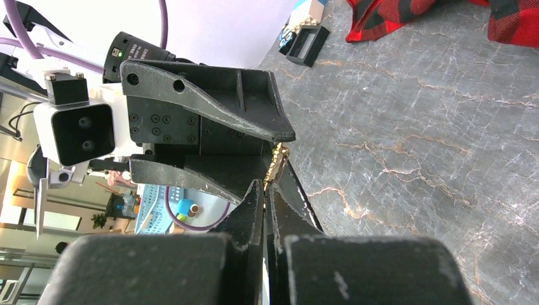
Input: State the lateral offset of the garment at pixel (381, 15) with respect to the gripper tips. (in millimetres) No need to be exact.
Output: right by 149
Input: tcp to the garment at pixel (381, 15) along the approach axis, how far
(in millimetres) No need to be exact.
Output: 283
